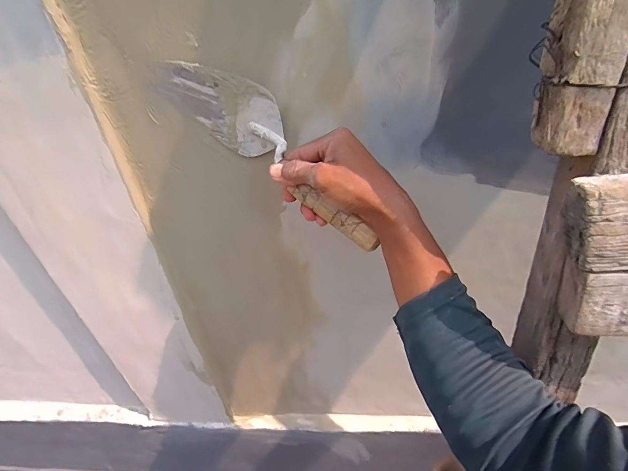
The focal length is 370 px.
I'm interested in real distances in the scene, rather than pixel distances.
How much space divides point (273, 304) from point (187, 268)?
15.7 cm

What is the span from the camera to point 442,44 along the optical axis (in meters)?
0.36

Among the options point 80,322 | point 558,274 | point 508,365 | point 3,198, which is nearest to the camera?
point 558,274

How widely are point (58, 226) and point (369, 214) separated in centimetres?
45.8

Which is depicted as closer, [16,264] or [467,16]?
[467,16]

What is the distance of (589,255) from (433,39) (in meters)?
0.25

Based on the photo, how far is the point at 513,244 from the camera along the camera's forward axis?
510 mm

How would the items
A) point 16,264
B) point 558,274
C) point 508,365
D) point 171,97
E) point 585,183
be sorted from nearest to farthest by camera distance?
point 585,183
point 558,274
point 508,365
point 171,97
point 16,264

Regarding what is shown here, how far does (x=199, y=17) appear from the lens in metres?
0.37

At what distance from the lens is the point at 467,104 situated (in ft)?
1.32

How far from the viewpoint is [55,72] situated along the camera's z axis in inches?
15.64

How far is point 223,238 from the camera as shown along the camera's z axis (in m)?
0.55

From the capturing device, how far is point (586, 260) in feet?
0.79

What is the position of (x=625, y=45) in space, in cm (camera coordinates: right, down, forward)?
(18.1, -11.0, 21.5)

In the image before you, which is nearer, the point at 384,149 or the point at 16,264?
the point at 384,149

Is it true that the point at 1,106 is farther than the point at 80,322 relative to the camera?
No

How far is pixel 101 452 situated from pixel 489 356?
1.15 meters

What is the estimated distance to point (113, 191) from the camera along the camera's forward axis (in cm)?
49.0

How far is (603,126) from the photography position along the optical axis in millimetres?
234

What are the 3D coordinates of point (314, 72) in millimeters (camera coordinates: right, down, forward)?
(1, -173, 390)

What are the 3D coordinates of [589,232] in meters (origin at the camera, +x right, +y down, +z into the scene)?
(0.173, -0.002, 0.232)

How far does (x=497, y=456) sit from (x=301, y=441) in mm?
707

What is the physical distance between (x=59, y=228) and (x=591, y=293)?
624 millimetres
